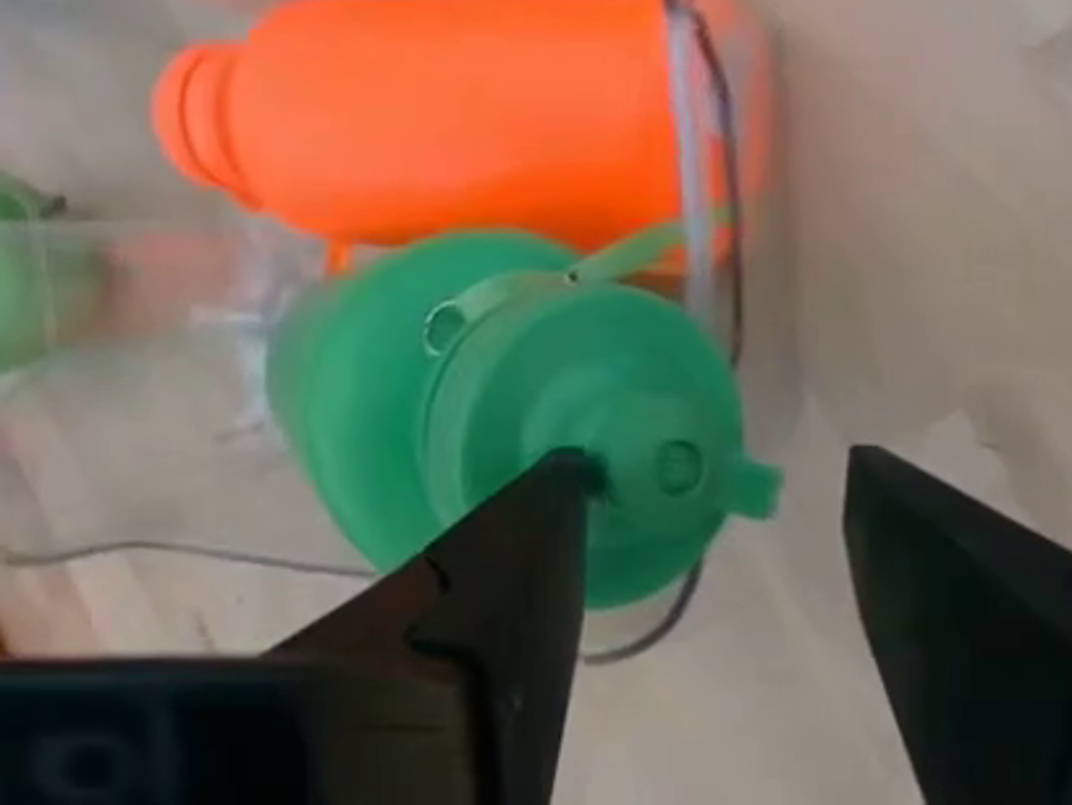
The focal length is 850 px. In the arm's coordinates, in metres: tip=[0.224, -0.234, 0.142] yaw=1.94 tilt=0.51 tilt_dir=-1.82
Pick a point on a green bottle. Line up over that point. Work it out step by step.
Green bottle: at (486, 428)
Going straight down, the gripper lands at: (713, 480)
Gap right in the picture ≈ -0.028 m
Gap up in the picture ≈ 0.006 m
Picture right, in the arm's axes = (cos(yaw), sin(yaw)) = (cos(1.94), sin(1.94)) = (-0.361, 0.933)
Picture up, in the arm's axes = (-sin(yaw), cos(yaw)) = (-0.933, -0.361)
Move = gap right × picture right + gap up × picture up = -0.028 × (-0.361, 0.933) + 0.006 × (-0.933, -0.361) = (0.005, -0.028) m
New position = tip + move = (0.224, -0.234) + (0.005, -0.028) = (0.229, -0.262) m
Length of the move = √(0.005² + (-0.028)²) = 0.028 m
Lined up before moving (within 0.02 m)? 0.028 ≥ 0.02, so no
